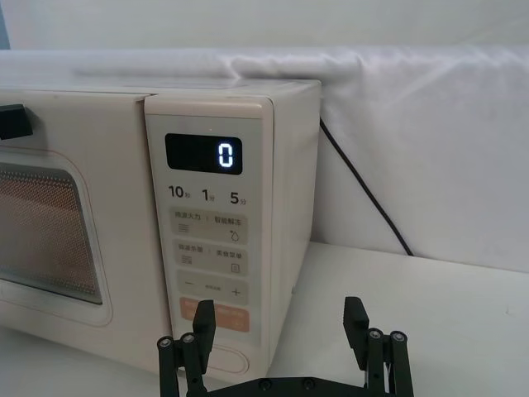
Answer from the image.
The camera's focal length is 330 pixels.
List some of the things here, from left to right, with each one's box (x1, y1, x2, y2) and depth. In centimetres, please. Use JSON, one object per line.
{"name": "white microwave oven", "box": [0, 80, 321, 382], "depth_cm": 24.2}
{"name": "white cloth", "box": [0, 47, 529, 272], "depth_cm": 42.6}

